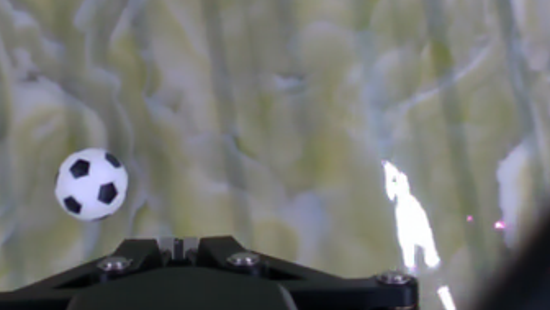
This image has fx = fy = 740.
Query: Check whether the width of the ball at (92,174) is under 2 cm.
Result: No.
